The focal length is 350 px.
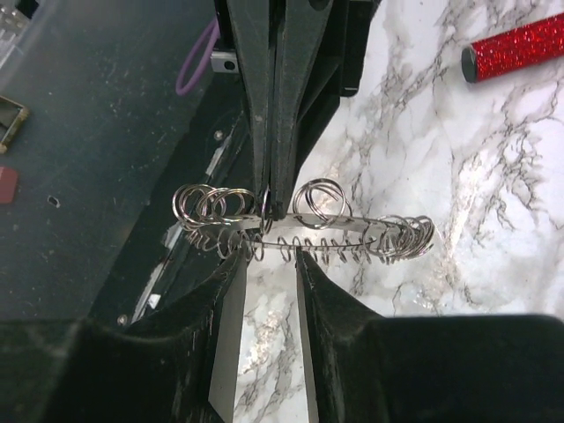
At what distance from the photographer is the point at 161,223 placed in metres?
0.407

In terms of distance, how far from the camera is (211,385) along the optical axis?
0.256 feet

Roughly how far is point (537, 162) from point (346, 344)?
370mm

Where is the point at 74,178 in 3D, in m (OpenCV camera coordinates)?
(-0.280, -0.047, 0.458)

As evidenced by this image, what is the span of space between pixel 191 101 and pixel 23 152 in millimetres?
270

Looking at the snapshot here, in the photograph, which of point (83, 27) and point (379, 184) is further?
point (83, 27)

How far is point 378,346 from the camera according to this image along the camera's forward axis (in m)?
0.034

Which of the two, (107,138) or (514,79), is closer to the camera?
(514,79)

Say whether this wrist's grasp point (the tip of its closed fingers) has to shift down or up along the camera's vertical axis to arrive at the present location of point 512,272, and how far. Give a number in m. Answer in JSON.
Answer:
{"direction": "down", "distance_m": 0.034}

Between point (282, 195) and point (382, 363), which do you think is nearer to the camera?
point (382, 363)

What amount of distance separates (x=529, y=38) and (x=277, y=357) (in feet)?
1.270

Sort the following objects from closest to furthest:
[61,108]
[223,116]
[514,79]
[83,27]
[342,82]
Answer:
[342,82], [514,79], [223,116], [61,108], [83,27]

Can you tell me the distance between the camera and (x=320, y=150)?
0.383 m

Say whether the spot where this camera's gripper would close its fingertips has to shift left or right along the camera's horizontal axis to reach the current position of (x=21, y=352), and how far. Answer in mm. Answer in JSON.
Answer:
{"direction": "left", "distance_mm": 19}

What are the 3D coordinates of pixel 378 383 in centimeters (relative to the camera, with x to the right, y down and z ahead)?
(1.0, 1.7, 3.5)

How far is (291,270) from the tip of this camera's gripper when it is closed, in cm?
21.2

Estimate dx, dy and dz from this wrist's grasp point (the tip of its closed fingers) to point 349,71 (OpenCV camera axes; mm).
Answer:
(38, -89, 19)

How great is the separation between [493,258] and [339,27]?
0.266 metres

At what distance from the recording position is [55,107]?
501 millimetres

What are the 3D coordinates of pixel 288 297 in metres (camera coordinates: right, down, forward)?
(0.004, 0.085, 0.351)

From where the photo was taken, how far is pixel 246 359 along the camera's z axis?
346 millimetres

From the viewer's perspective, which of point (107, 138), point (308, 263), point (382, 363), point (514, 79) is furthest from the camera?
point (107, 138)

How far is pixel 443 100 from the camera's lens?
1.188ft

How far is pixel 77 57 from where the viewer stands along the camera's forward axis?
516 millimetres

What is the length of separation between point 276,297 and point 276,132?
0.253 metres

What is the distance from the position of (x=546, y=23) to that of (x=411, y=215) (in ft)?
0.708

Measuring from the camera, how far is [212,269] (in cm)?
38.0
